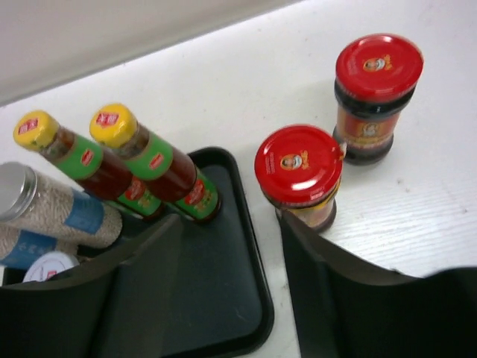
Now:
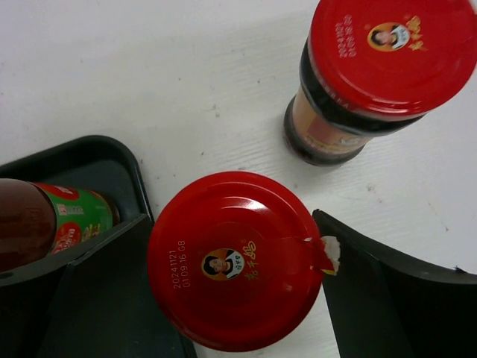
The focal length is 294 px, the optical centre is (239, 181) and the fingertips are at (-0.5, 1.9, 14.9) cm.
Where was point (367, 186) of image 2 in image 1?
[397, 180]
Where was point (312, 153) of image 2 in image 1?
[352, 150]
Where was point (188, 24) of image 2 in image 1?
[270, 86]
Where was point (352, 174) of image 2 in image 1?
[385, 171]
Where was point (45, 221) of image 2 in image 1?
[192, 176]
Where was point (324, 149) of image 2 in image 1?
[357, 143]
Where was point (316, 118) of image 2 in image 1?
[347, 116]
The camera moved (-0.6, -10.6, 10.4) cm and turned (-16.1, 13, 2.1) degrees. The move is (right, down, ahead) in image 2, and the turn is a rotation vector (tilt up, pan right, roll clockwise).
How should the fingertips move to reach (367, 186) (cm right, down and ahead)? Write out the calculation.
In image 1: (397, 180)
Lens distortion: small
With the camera's turn undone = (397, 180) rotated by (16.1, -13, -2.1) degrees = (322, 94)
Shift in y = 94 - 186 = -92 px
Pixels from centre = 94 - 181 = -87 px
Depth = (focal length · move down - pixels from centre · move ahead) / shift = (294 · (-10.6) - (-87) · 10.4) / (-92) = (-3116.4 - (-904.8)) / (-92) = -2211.6 / (-92) = 24.0 cm
Right of the camera = (x - centre x) · depth / focal length = (367 - 239) · 24.0 / 294 = 10.4 cm
Down from the camera = (y - centre y) · depth / focal length = (186 - 181) · 24.0 / 294 = 0.4 cm
Offset = (right, down, depth) - fingertips = (10.4, 0.4, 24.0) - (-0.5, 1.9, 14.9) = (10.9, -1.5, 9.1) cm
Between the fingers? no
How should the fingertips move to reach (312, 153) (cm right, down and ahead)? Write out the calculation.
In image 1: (352, 150)
Lens distortion: small
With the camera's turn undone = (352, 150) rotated by (16.1, -13, -2.1) degrees = (283, 63)
Shift in y = 63 - 153 = -90 px
Pixels from centre = 63 - 181 = -118 px
Depth = (focal length · move down - pixels from centre · move ahead) / shift = (294 · (-10.6) - (-118) · 10.4) / (-90) = (-3116.4 - (-1227.2)) / (-90) = -1889.2 / (-90) = 21.0 cm
Right of the camera = (x - centre x) · depth / focal length = (312 - 239) · 21.0 / 294 = 5.2 cm
Down from the camera = (y - centre y) · depth / focal length = (153 - 181) · 21.0 / 294 = -2.0 cm
Offset = (right, down, depth) - fingertips = (5.2, -2.0, 21.0) - (-0.5, 1.9, 14.9) = (5.7, -3.9, 6.1) cm
Between the fingers? no
